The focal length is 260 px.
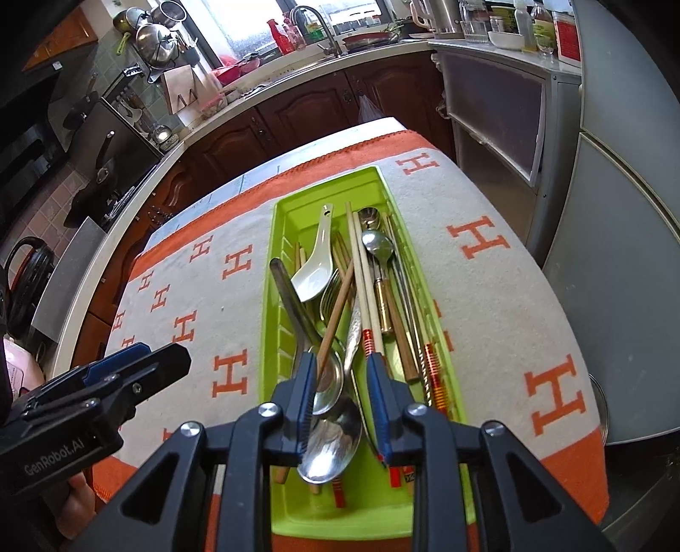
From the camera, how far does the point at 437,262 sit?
0.214 meters

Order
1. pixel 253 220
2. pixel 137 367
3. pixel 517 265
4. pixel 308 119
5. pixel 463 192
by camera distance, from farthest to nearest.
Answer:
1. pixel 308 119
2. pixel 253 220
3. pixel 463 192
4. pixel 517 265
5. pixel 137 367

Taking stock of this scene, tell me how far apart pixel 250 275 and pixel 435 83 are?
104.6cm

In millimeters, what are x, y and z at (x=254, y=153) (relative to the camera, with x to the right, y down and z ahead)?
(-365, -592, 943)

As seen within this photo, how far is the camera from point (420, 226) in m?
0.242

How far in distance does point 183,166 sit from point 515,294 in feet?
3.752

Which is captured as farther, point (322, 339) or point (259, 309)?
point (259, 309)

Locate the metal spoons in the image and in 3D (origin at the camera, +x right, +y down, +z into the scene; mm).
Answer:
(334, 437), at (-4, 86, 137)

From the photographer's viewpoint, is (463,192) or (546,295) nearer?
(546,295)

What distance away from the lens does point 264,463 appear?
0.059m

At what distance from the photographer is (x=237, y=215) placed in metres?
0.387

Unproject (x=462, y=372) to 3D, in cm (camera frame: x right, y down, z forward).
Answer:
(8.4, 5.5, 15.9)

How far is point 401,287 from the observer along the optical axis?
20.6 centimetres

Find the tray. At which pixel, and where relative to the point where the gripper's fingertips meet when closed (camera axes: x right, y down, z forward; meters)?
(327, 189), offset (-0.015, -0.148, 0.135)

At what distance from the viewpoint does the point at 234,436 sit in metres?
0.064

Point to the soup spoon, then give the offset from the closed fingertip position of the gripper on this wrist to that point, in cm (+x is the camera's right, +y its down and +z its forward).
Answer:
[317, 266], offset (-2.2, -6.1, 10.6)

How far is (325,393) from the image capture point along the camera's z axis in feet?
0.518

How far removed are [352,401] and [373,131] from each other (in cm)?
44.5

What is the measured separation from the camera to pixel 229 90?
1038 millimetres

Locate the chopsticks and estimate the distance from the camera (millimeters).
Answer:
(358, 275), 209 millimeters

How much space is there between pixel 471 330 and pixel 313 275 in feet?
0.447
